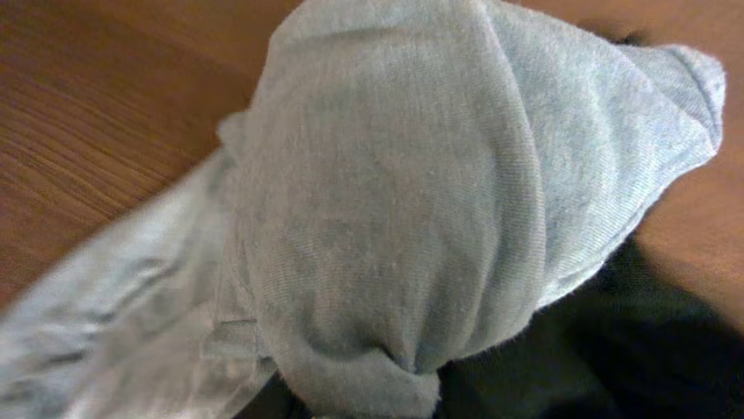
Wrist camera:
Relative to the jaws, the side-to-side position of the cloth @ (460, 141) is 0.023 m to the right.
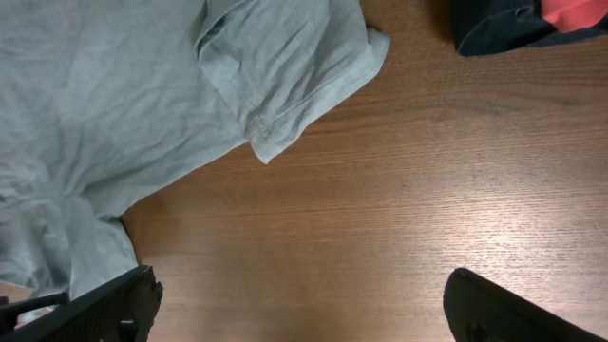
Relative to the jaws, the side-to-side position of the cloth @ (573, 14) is 0.158 m to the right.
